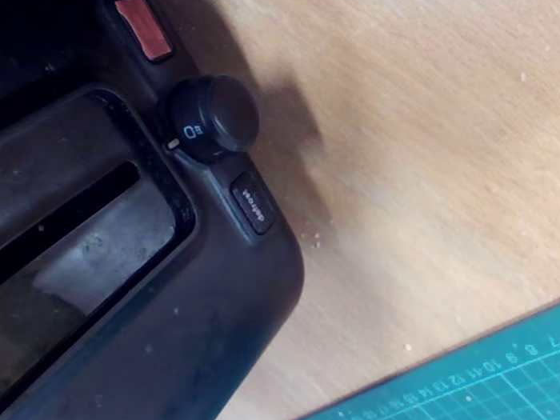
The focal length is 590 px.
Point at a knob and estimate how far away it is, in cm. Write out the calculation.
Position in the image: (214, 114)
Endpoints: (170, 119), (258, 119)
Size in the image = 258 - 170 = 88 px
True size ≈ 3.9 cm
Depth = focal length · true size / size in the image = 590 · 3.9 / 88 = 26.1 cm
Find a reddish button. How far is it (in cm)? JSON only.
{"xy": [133, 7], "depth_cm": 25.4}
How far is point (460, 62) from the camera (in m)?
0.272
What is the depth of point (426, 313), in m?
0.369
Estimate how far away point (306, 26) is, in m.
0.292
